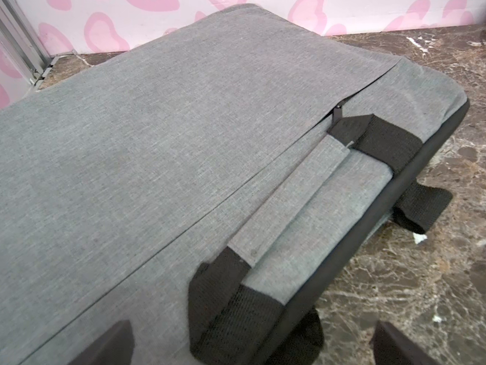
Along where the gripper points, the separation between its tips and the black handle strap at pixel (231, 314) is 20 mm.
